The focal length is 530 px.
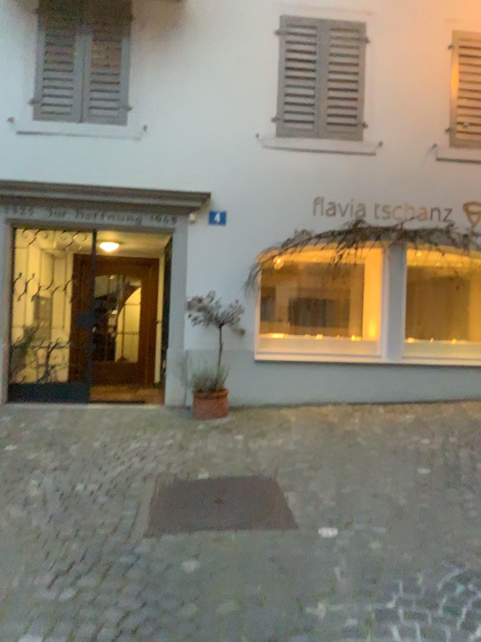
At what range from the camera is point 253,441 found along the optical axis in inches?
186

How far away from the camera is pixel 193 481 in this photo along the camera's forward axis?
3.74 m

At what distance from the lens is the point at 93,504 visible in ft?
11.0

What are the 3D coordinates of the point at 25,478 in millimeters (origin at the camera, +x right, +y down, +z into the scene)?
(-1531, 1177, 3777)

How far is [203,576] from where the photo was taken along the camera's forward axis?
2461mm

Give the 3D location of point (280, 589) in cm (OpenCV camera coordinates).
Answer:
(18, 123, 236)

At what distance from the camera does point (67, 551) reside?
2.73 meters

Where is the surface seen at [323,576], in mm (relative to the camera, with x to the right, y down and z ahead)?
(390, 1223, 2463)

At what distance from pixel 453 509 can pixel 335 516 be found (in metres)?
0.75

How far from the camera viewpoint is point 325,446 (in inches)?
179

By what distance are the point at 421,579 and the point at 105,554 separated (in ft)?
5.06

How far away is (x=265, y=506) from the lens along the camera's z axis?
10.8 ft

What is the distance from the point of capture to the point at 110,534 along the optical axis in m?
2.92

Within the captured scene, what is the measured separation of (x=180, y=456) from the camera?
4.32 m
